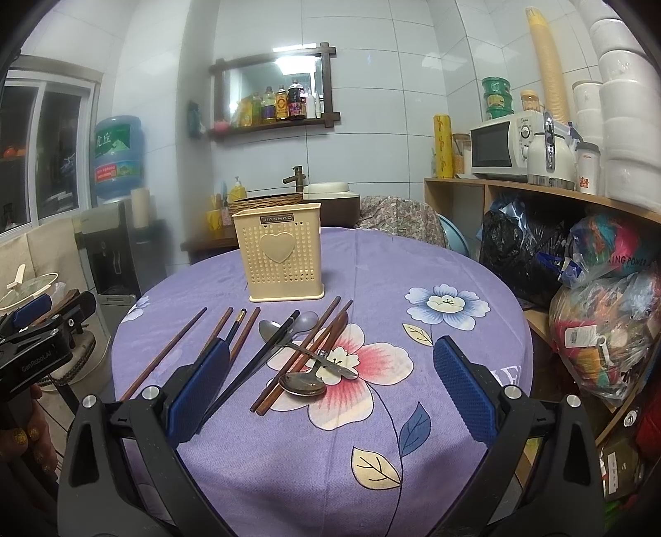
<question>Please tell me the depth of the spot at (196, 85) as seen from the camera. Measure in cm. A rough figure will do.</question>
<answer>approx. 101 cm</answer>
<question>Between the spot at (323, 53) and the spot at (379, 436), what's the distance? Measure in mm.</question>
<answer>approx. 1676 mm</answer>
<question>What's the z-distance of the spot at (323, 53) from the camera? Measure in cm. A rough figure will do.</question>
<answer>approx. 110 cm</answer>
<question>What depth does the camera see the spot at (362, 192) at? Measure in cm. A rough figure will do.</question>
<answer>approx. 144 cm</answer>
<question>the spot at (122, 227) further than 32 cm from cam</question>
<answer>yes</answer>
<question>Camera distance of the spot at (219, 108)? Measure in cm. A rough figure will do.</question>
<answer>approx. 121 cm</answer>
